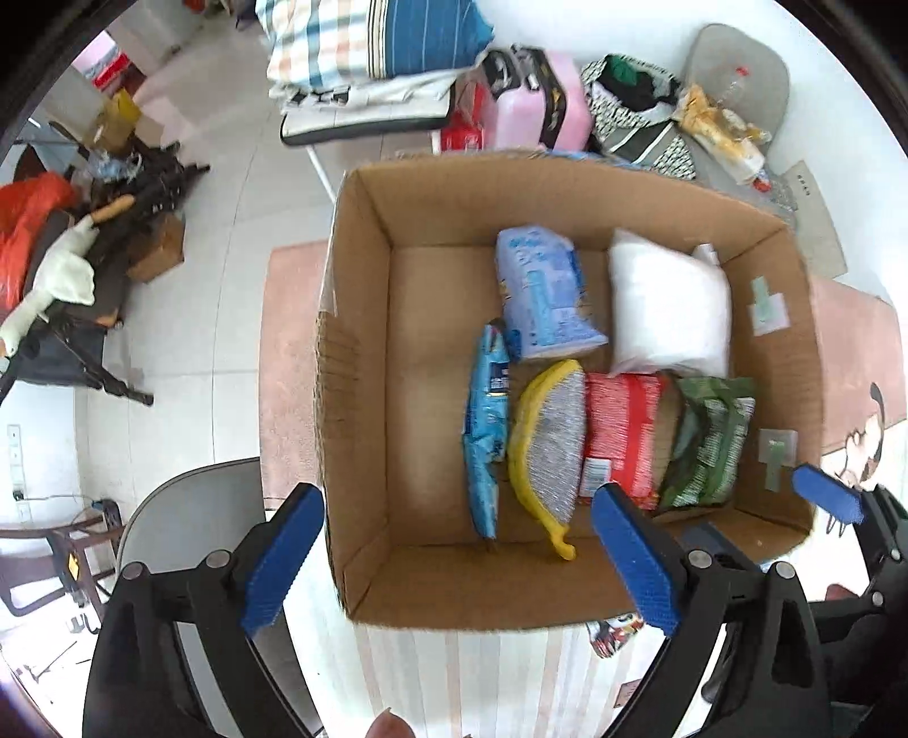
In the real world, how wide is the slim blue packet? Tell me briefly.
0.030 m
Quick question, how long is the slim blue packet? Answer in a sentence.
That's around 0.131 m.
